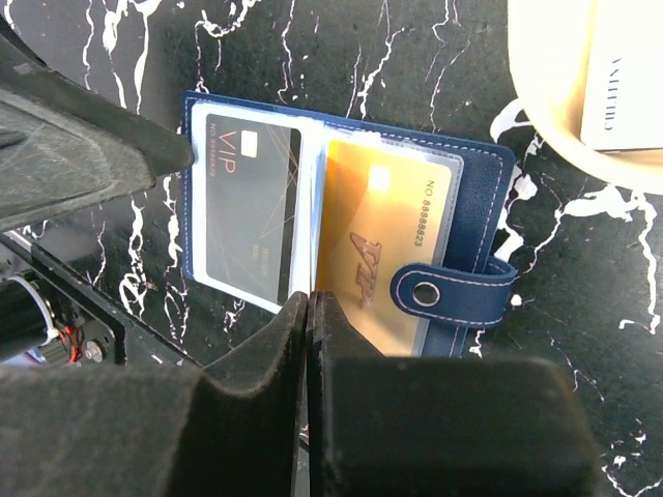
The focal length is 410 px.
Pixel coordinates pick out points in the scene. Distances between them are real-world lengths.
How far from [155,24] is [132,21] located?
0.059 feet

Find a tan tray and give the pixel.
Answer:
(558, 125)

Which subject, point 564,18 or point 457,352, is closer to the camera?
point 564,18

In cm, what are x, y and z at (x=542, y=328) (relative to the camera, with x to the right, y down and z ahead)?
(8.0, 2.9, 15.4)

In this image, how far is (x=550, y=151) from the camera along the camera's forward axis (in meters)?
0.14

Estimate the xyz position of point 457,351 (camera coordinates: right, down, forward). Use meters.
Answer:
(0.053, 0.042, 0.171)

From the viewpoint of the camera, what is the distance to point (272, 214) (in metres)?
0.19

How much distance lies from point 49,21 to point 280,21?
0.17 meters

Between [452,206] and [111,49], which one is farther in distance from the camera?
[111,49]

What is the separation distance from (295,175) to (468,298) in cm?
8.7

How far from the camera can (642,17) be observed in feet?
0.33

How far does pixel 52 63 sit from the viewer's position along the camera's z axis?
10.02 inches

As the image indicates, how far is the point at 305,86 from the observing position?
172mm

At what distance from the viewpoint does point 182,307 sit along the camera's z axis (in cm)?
26.4

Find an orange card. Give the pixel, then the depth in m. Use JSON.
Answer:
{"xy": [373, 228], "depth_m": 0.164}

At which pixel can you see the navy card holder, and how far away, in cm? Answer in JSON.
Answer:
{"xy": [481, 206], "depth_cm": 14.8}

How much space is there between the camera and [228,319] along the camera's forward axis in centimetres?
24.5

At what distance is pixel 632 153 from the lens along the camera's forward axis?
0.11m

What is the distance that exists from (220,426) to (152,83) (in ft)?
0.75

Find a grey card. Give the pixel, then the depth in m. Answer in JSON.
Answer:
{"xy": [248, 206], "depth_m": 0.194}

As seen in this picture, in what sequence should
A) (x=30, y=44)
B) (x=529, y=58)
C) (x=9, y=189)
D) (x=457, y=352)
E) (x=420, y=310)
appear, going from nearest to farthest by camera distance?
(x=529, y=58), (x=9, y=189), (x=420, y=310), (x=457, y=352), (x=30, y=44)
